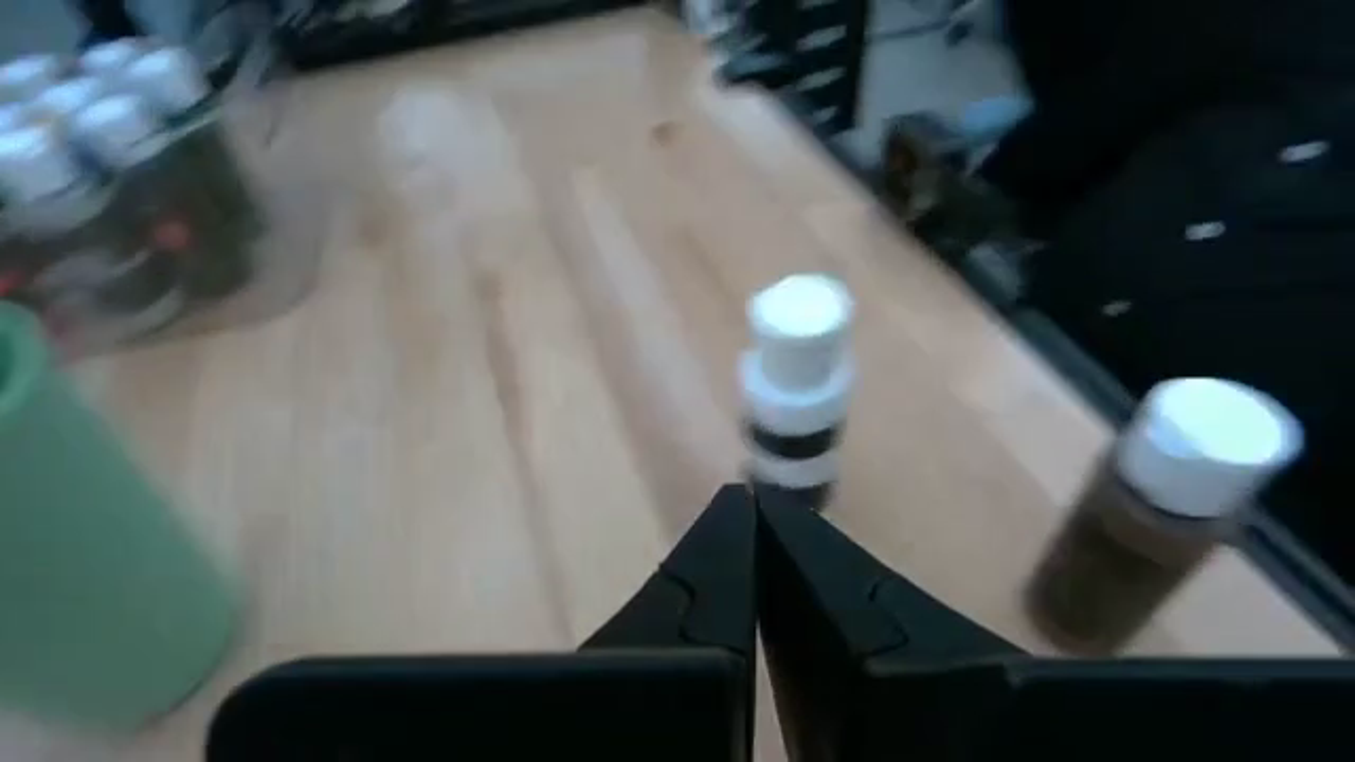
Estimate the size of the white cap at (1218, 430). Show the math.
True span ≈ 3.4 cm
Edges: (1166, 509), (1247, 388)
Span in the image = √((1247 - 1166)² + (509 - 388)²) = 146 px
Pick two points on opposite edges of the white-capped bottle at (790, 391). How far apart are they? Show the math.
True span ≈ 3.2 cm
Edges: (742, 391), (850, 391)
Span in the image = 850 - 742 = 108 px
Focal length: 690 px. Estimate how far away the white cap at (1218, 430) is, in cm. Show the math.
Depth = focal length × true span / span in the image = 690 × 3.4 / 146 = 16.1 cm
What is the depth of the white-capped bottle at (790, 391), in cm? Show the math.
Depth = focal length × true span / span in the image = 690 × 3.2 / 108 = 20.4 cm
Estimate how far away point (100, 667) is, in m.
0.198
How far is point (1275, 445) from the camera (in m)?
0.150
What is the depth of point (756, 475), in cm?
23.7
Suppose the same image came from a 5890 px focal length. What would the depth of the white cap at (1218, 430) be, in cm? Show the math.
Depth = focal length × true span / span in the image = 5890 × 3.4 / 146 = 137.2 cm
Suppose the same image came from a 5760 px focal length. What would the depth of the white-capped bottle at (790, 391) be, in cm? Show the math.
Depth = focal length × true span / span in the image = 5760 × 3.2 / 108 = 170.7 cm
